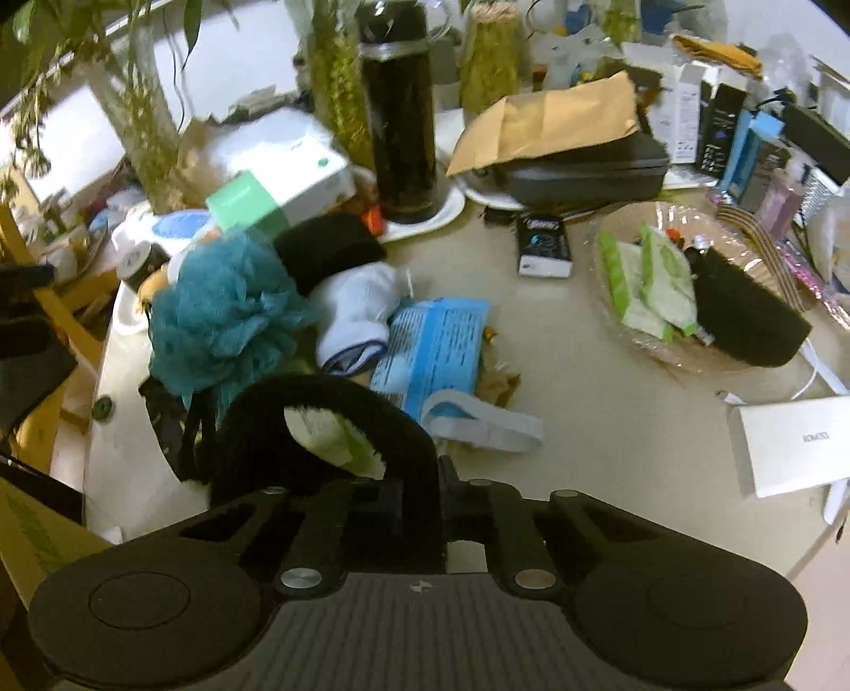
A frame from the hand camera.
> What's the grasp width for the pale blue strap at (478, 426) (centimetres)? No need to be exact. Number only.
3
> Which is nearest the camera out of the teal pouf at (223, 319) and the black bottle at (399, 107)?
teal pouf
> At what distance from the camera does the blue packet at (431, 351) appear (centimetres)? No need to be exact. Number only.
28
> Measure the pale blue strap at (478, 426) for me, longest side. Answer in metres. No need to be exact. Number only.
0.08
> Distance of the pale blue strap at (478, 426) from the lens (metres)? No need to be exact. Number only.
0.24
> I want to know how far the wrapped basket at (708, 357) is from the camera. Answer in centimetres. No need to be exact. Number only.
27
